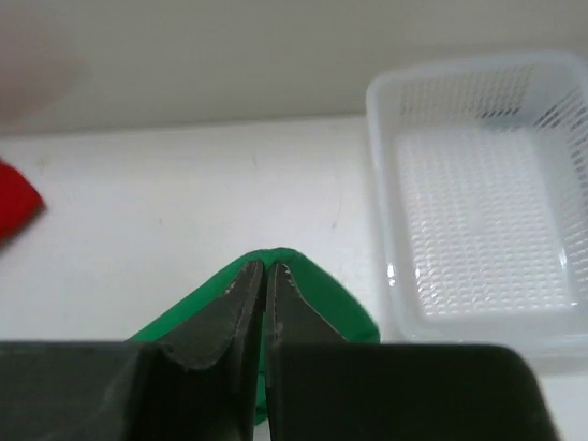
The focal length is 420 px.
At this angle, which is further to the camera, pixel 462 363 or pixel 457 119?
pixel 457 119

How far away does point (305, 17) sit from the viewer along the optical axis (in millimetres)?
475

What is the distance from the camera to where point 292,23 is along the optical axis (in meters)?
0.483

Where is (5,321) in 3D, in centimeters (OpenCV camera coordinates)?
(-43.2, 15.1, 61.1)

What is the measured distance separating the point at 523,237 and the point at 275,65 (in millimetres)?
389

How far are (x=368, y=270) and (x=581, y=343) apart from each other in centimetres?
24.1

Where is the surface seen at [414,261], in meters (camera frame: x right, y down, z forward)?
(0.158, 0.054, 0.554)

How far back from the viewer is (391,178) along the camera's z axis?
1.921 ft

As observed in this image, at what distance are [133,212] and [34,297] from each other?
0.194 meters

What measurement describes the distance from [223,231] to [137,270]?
139mm

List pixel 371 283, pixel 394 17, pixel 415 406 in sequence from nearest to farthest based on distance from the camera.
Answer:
pixel 415 406 < pixel 394 17 < pixel 371 283

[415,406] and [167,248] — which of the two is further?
[167,248]

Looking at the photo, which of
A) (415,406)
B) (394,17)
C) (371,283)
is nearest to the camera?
(415,406)

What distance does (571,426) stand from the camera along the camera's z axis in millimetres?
469

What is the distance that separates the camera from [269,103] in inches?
24.32

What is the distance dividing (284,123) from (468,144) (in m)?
0.268

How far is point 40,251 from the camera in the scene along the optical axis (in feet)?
2.103

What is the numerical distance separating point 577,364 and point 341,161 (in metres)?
0.384

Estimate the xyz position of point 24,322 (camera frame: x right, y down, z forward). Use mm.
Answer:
(-401, 151, 606)

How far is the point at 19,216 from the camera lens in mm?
655

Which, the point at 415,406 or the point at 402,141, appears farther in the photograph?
the point at 402,141

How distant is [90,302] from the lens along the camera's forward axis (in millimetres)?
601

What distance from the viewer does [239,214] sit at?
2.009 feet
